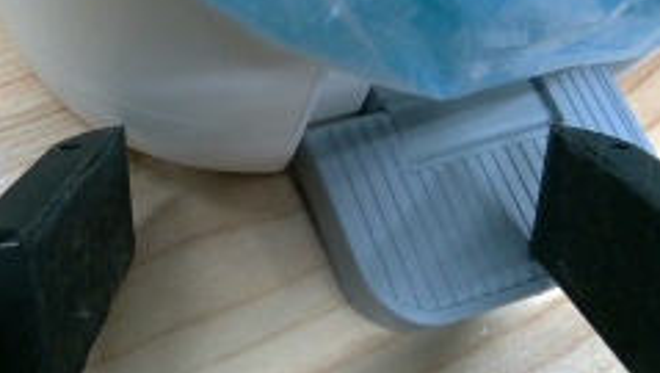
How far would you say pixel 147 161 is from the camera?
4.38 inches

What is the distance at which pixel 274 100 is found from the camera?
0.088 m

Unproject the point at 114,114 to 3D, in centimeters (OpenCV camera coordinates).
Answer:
(-3.3, -1.1, 8.7)

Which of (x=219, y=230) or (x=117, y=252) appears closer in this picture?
(x=117, y=252)

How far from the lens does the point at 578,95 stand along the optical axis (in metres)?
0.108

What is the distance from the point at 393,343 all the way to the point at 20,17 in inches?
3.21

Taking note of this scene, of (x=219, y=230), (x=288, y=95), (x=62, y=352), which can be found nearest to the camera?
(x=62, y=352)

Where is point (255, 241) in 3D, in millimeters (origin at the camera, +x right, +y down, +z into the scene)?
(-14, 10, 109)

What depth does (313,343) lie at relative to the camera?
0.104 meters

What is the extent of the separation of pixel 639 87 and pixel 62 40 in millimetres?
130

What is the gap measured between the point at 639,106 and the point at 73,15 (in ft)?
0.415

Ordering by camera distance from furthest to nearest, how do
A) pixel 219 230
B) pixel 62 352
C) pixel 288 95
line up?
pixel 219 230, pixel 288 95, pixel 62 352

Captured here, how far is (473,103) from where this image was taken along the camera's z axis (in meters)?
0.103

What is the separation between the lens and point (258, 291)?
0.346 ft

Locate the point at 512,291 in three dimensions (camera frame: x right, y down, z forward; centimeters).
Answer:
(2.7, 1.6, 9.5)

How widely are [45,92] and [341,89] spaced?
0.060 metres

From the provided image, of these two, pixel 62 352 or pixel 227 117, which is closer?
pixel 62 352

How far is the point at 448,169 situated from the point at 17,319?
6.6 centimetres

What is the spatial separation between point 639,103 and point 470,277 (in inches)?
3.12

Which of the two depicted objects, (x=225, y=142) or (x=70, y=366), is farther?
(x=225, y=142)

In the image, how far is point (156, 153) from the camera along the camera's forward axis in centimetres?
10.4

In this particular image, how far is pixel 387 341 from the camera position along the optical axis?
4.21 inches

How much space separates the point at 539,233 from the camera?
9.5cm
